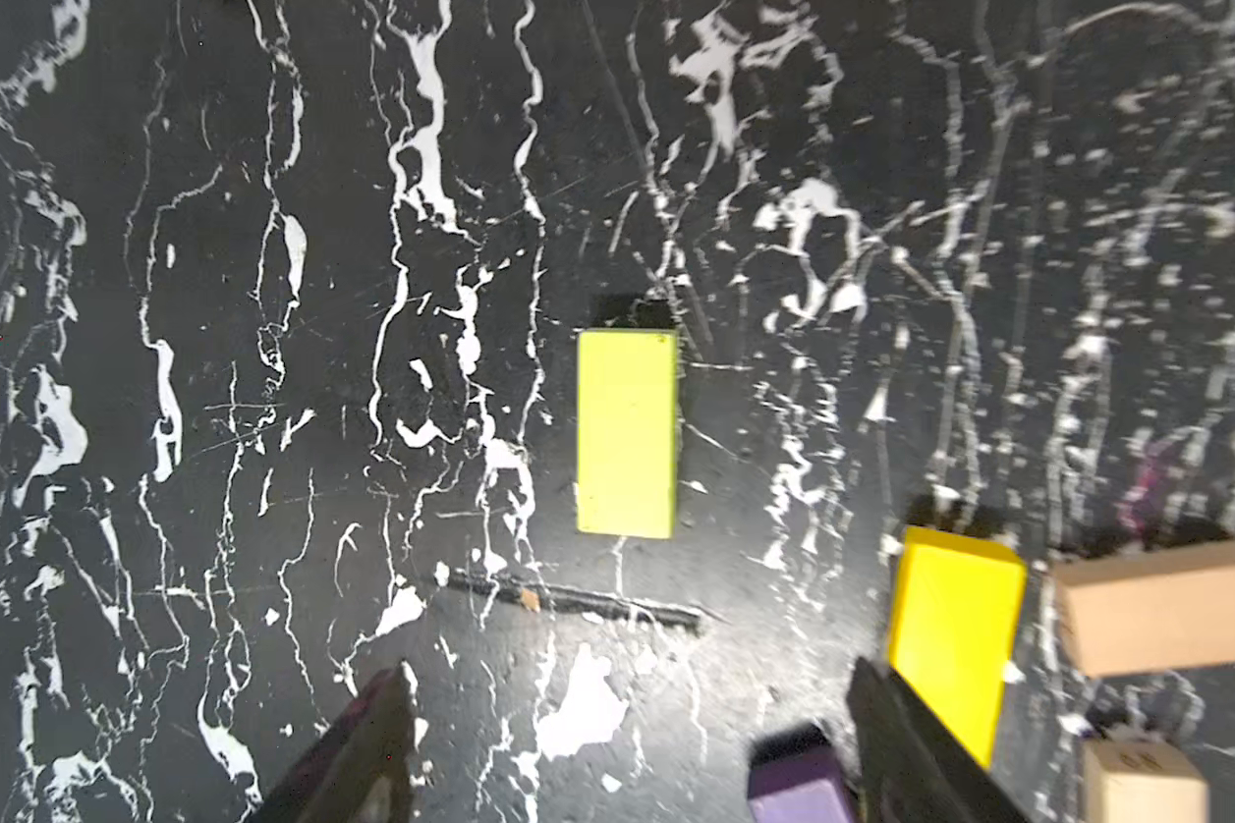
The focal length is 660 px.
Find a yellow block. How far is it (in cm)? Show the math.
Location: (626, 360)
Opposite edges: (626, 534), (628, 330)
Size in the image = √((628 - 626)² + (534 - 330)²) = 204 px
Real size ≈ 5.9 cm
Distance from the camera = focal length · real size / size in the image = 660 · 5.9 / 204 = 19.1 cm
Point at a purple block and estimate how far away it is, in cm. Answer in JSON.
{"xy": [797, 787], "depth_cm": 20.3}
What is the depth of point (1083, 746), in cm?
20.1
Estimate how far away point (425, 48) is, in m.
0.22
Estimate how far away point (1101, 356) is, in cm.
19.1
